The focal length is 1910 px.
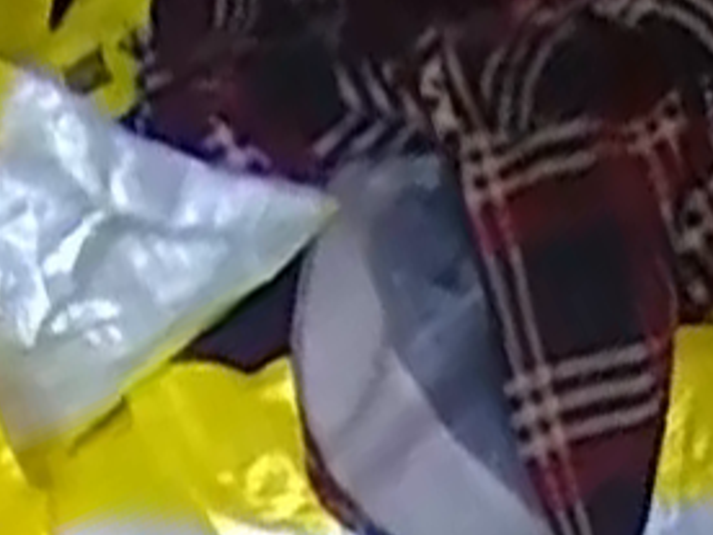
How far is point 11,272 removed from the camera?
477mm

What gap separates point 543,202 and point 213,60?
106mm

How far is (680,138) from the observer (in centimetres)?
48.3

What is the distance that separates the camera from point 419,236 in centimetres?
51.4

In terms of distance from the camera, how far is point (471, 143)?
49.9 cm

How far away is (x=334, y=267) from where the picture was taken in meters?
0.51

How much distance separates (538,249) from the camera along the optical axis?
18.98 inches

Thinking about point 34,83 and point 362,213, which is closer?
point 34,83

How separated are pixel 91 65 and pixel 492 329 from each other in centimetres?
17.2

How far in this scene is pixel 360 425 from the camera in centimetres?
49.5

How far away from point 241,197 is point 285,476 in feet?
0.26

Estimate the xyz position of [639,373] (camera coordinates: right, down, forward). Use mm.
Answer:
(72, 27, 484)

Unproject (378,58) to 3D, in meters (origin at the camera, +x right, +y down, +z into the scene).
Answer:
(0.006, -0.058, 0.530)

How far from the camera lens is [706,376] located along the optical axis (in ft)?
1.68

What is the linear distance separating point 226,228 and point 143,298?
3.2 cm

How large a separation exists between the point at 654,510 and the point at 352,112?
137 millimetres

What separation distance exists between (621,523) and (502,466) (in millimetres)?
34

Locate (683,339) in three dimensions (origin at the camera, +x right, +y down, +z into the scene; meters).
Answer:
(0.088, 0.019, 0.509)

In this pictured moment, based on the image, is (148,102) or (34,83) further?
(148,102)

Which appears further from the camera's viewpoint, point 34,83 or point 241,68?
point 241,68

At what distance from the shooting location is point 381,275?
0.50m
